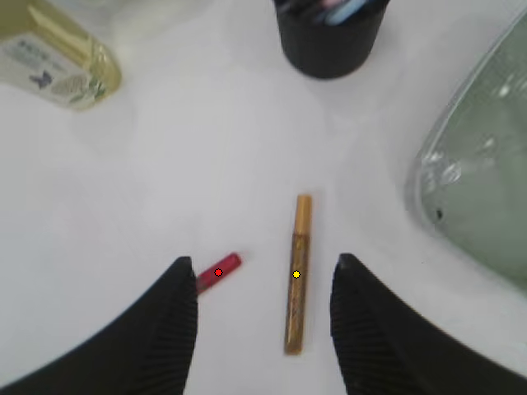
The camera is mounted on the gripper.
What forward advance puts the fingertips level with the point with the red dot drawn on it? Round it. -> I'd say 0.17m.
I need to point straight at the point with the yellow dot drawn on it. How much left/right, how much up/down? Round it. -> It needs 0.03m to the right and 0.12m down.
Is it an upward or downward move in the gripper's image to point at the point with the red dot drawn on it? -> Looks like down.
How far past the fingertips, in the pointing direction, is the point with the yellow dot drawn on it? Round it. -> 0.16m more.
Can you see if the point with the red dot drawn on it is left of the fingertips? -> Yes
